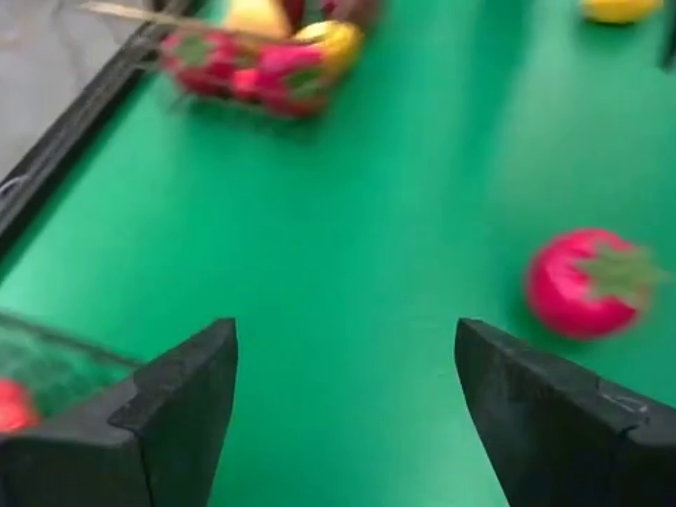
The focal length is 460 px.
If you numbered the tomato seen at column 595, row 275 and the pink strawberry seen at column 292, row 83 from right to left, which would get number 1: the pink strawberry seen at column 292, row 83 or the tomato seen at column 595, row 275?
The tomato

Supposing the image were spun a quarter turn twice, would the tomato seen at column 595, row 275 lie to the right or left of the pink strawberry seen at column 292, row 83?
Left

